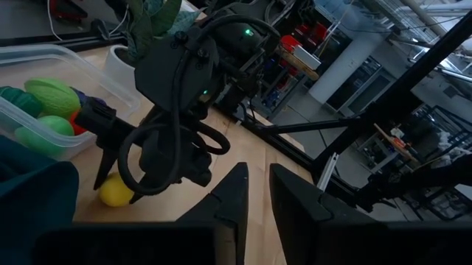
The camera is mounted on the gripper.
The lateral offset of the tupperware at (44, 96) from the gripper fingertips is 28 centimetres to the left.
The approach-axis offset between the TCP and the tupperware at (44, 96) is 23 centimetres.
